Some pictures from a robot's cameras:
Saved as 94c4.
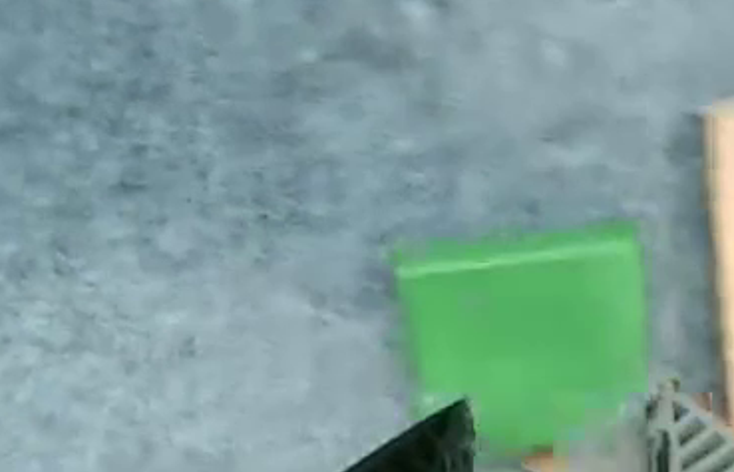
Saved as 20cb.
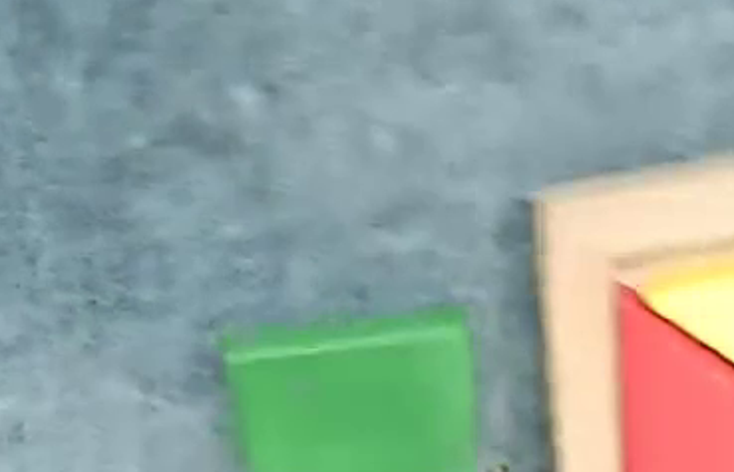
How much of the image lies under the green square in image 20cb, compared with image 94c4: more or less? Less
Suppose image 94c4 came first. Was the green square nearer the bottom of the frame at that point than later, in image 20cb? No
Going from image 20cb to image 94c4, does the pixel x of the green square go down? No
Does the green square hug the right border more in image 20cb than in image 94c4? No
